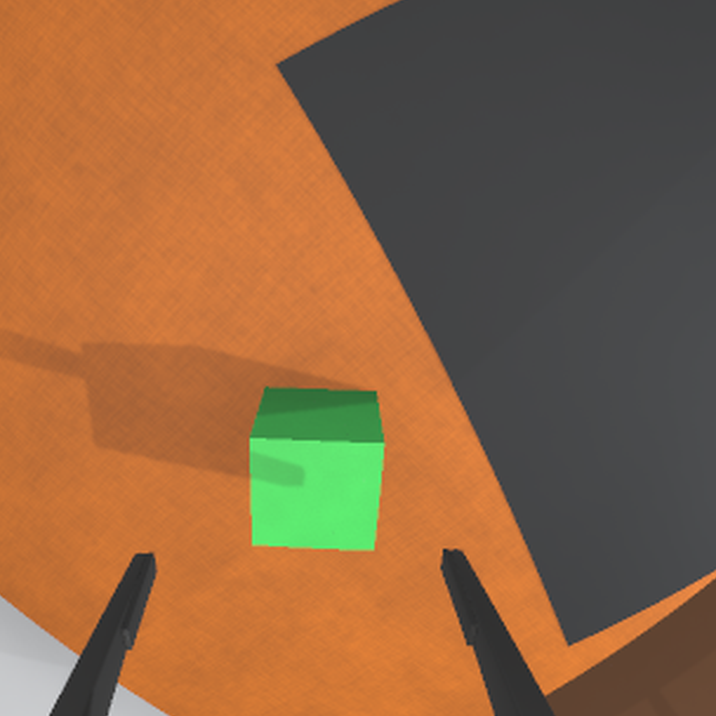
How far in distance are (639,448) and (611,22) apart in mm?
190

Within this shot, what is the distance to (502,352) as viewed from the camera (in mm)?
238

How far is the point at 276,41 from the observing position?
0.20 metres

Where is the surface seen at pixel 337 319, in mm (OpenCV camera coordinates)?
(-8, -15, 232)

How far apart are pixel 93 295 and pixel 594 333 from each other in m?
0.21

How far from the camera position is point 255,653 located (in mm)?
294

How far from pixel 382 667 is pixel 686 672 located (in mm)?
442

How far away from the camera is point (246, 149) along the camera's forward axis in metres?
0.21

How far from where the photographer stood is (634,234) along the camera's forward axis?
0.22 meters

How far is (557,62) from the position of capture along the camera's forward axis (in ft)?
0.65

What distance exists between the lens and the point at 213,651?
0.29 m

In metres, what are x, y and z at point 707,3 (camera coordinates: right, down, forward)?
(0.155, -0.152, 0.188)

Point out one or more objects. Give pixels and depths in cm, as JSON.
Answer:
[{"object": "block", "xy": [316, 469], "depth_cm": 20.1}]

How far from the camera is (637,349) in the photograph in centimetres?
23.9
